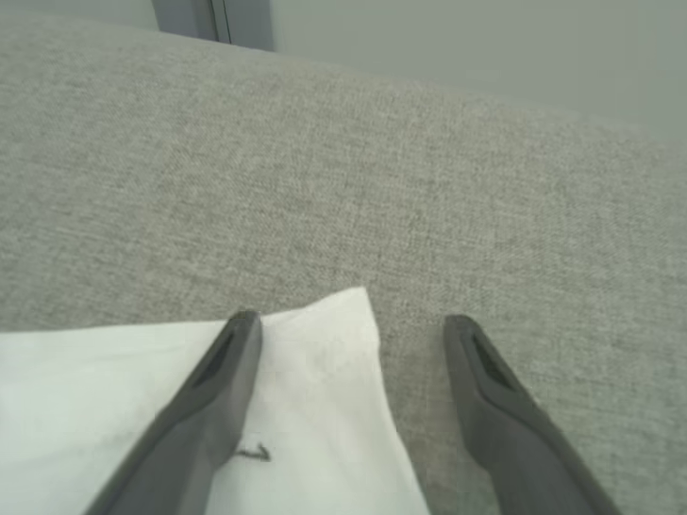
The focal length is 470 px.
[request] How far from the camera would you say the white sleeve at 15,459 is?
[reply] 83 mm.
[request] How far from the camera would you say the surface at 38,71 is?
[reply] 145 mm.
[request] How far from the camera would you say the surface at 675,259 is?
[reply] 121 mm.
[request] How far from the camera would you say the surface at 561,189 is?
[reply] 133 mm.
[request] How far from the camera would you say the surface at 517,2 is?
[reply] 379 mm.
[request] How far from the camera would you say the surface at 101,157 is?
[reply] 125 mm.
